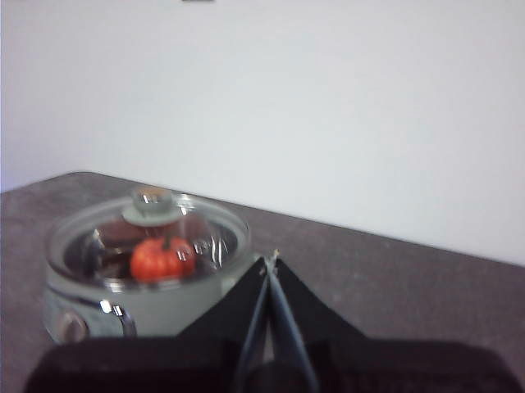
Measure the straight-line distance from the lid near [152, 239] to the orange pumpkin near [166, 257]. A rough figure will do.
About 0.04 metres apart.

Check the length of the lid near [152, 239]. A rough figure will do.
It's about 0.24 metres long.

